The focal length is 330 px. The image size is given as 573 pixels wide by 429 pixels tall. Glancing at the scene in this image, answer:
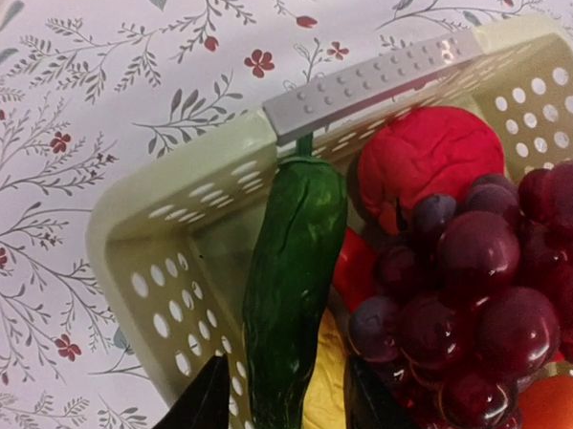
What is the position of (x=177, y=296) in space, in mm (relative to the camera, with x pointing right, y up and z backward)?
(-42, -32, -119)

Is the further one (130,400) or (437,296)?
(130,400)

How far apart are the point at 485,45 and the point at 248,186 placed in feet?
0.34

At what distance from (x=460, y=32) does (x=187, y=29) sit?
0.15 meters

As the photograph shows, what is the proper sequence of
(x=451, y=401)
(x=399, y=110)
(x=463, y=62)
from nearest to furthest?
1. (x=451, y=401)
2. (x=463, y=62)
3. (x=399, y=110)

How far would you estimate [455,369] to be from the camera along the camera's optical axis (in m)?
0.07

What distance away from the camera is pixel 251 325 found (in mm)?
107

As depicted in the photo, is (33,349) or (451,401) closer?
(451,401)

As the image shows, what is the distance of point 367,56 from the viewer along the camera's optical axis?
0.561 ft

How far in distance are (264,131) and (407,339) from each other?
0.216ft

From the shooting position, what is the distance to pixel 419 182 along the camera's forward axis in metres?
0.11

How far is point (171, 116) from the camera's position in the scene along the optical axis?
0.540 ft

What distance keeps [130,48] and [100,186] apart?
0.09 meters

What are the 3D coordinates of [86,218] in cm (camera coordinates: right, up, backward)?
(-11.3, -0.3, -16.2)

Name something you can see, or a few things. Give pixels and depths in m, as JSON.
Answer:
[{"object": "dark green vegetable", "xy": [294, 286], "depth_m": 0.101}, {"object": "yellow corn cob", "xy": [326, 392], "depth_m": 0.123}]

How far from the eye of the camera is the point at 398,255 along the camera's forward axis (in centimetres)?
9.9

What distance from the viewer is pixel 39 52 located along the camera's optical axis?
0.16 metres

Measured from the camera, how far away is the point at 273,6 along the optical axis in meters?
0.17
